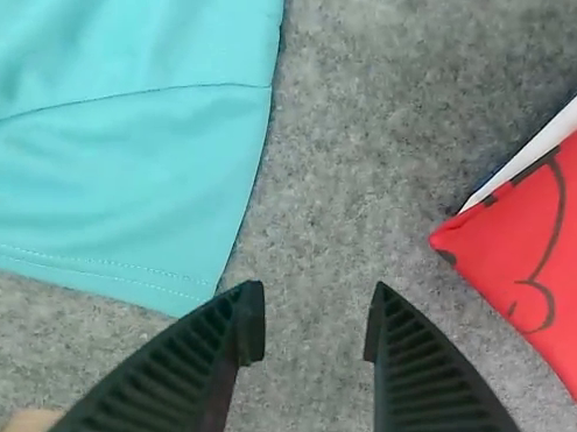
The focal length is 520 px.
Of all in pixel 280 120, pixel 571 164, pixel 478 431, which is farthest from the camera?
pixel 280 120

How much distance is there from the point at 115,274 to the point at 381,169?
115 millimetres

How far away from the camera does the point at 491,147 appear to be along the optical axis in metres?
0.204

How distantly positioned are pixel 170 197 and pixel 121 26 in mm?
64

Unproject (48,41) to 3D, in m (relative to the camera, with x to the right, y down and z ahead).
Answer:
(-0.085, -0.062, 0.188)

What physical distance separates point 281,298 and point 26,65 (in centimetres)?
13.0

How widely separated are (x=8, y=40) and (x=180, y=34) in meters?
0.059

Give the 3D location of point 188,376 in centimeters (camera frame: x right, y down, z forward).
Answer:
(-1.8, 3.0, 9.8)

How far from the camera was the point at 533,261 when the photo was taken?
184 millimetres

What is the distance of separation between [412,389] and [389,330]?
0.019 meters

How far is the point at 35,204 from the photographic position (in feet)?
0.678

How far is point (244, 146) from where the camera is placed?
0.202 m

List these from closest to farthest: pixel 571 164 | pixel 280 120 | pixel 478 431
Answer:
pixel 478 431, pixel 571 164, pixel 280 120

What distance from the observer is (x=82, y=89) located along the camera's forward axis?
19.5 cm

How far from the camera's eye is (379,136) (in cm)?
20.2

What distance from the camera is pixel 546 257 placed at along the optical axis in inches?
7.18

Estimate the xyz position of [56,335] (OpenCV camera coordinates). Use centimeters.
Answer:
(-9.6, 5.0, 22.3)

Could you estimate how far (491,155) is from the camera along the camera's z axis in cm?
20.5

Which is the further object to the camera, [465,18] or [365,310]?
[365,310]

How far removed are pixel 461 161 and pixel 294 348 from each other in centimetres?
10.5

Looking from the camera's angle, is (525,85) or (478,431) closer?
(478,431)

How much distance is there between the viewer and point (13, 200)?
0.206 metres
